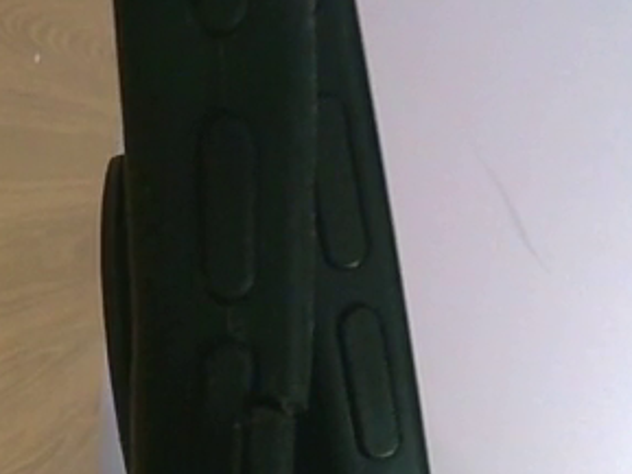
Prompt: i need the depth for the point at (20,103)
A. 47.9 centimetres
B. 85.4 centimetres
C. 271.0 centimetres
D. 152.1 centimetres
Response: A. 47.9 centimetres

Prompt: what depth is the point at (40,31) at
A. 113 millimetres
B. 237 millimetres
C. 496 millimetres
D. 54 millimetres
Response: C. 496 millimetres

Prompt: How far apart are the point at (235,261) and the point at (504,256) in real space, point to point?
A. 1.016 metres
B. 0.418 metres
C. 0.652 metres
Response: C. 0.652 metres

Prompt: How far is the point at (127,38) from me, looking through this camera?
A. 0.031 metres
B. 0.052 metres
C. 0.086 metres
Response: B. 0.052 metres

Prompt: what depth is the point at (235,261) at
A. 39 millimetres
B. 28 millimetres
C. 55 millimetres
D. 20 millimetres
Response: C. 55 millimetres

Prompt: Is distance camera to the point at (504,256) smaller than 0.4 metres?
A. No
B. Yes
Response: A. No

